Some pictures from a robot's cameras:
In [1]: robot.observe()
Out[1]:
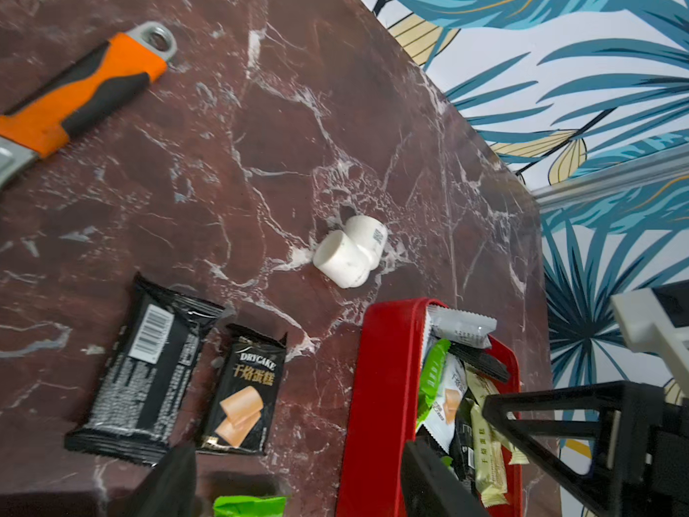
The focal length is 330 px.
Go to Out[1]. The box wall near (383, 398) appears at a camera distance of 0.26 meters.
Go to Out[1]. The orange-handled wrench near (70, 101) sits 0.15 meters from the camera.
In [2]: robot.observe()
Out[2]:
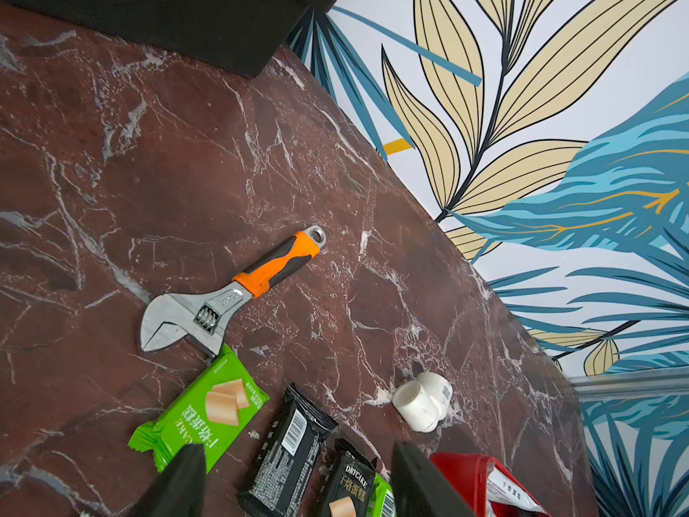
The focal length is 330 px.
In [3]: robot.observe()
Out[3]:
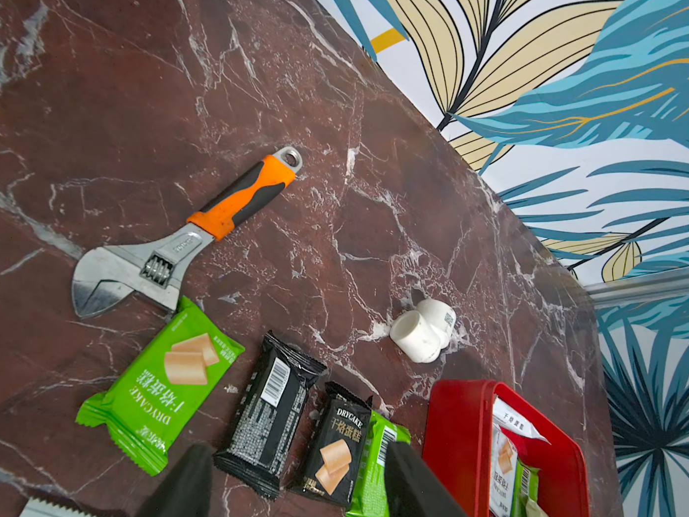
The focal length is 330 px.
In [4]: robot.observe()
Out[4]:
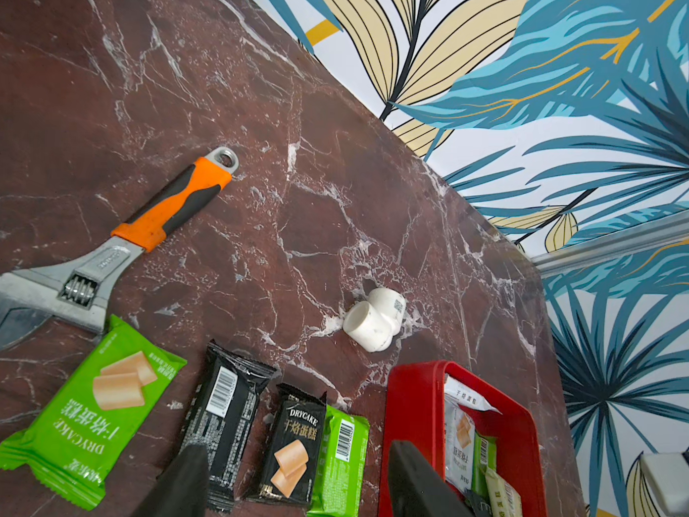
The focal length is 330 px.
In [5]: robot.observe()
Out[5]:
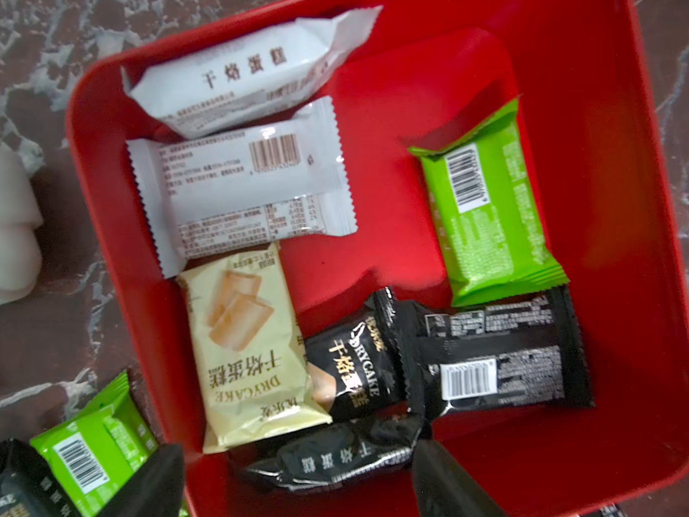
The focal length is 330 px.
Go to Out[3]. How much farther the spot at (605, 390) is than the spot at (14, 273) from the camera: 0.52 meters.
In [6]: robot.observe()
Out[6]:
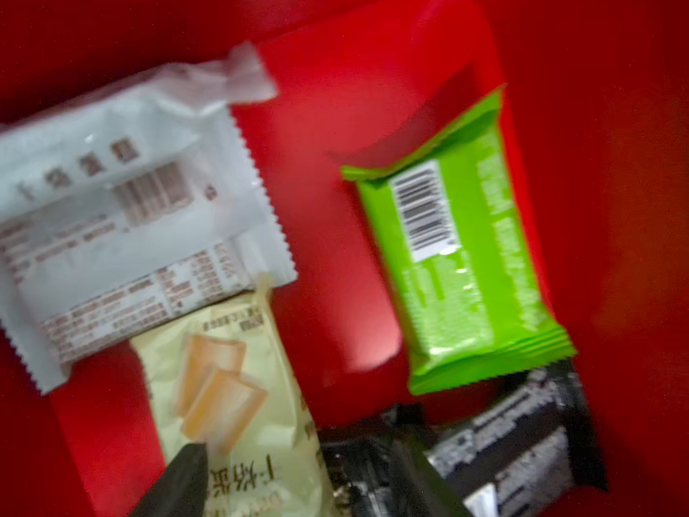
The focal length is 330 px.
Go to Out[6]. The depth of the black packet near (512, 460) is 0.11 meters.
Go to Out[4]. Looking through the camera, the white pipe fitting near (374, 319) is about 0.31 meters away.
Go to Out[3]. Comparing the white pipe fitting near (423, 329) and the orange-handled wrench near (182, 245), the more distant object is the white pipe fitting.
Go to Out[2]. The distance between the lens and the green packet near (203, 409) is 0.20 meters.
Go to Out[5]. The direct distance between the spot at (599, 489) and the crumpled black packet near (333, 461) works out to 0.10 meters.
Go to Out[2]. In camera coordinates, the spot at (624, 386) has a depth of 0.77 meters.
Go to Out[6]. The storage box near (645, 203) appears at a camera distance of 0.09 meters.
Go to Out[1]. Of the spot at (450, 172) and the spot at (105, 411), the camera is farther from the spot at (450, 172).
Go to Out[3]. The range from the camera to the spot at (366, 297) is 0.32 meters.
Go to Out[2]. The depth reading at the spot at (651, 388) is 0.75 meters.
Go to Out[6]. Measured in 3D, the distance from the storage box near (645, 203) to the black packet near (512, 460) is 0.08 meters.
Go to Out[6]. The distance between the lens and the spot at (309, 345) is 0.12 meters.
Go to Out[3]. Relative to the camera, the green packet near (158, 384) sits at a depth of 0.17 meters.
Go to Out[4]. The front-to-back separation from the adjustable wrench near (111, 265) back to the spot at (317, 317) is 0.12 meters.
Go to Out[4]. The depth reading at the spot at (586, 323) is 0.75 meters.
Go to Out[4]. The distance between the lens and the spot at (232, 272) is 0.25 meters.
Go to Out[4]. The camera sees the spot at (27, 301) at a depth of 0.15 meters.
